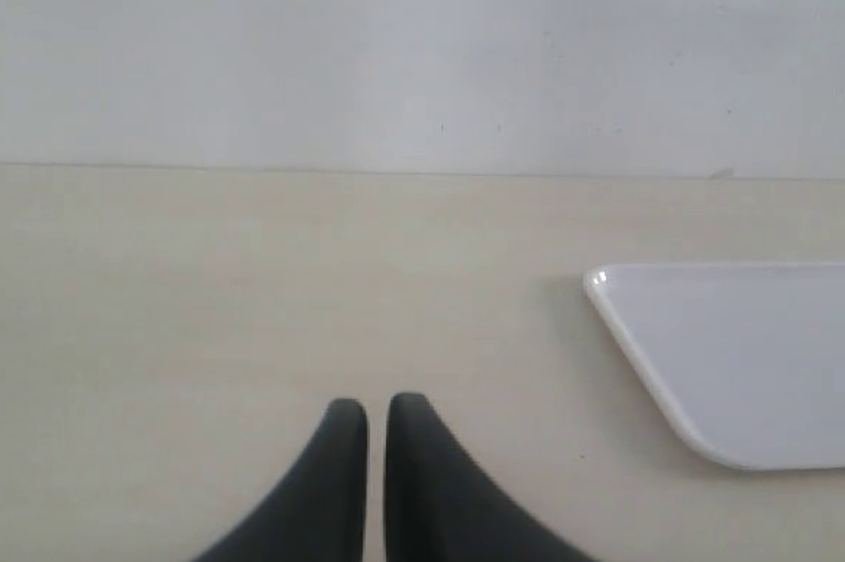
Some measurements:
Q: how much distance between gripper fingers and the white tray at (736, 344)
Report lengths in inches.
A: 15.8 in
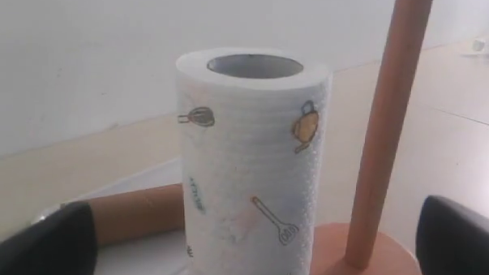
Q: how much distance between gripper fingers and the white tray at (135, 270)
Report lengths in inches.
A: 12.4 in
